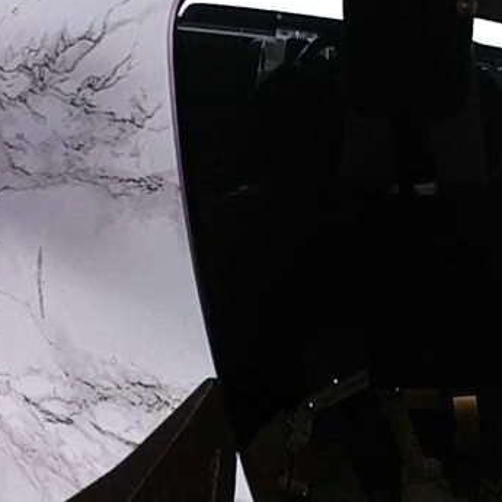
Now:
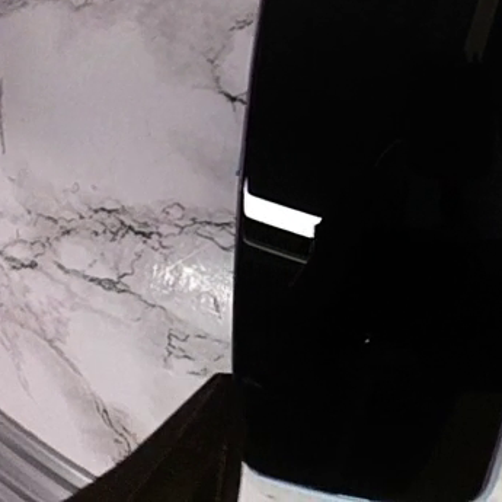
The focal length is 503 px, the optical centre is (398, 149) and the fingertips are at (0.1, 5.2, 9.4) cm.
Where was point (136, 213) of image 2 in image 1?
[171, 390]
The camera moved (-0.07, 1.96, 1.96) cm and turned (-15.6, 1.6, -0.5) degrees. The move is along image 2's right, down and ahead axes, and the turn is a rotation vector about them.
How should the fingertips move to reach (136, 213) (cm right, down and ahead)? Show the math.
In image 1: (171, 390)
Lens distortion: too large to triangulate
Depth by eye ≈ 13.9 cm
Right of the camera ≈ -8.0 cm
Down from the camera ≈ 2.0 cm
From the fingertips = (right, down, depth) - fingertips = (-8.0, 2.0, 13.9) - (0.1, 5.2, 9.4) = (-8.1, -3.2, 4.5) cm
Is that point where the fingertips would close? no
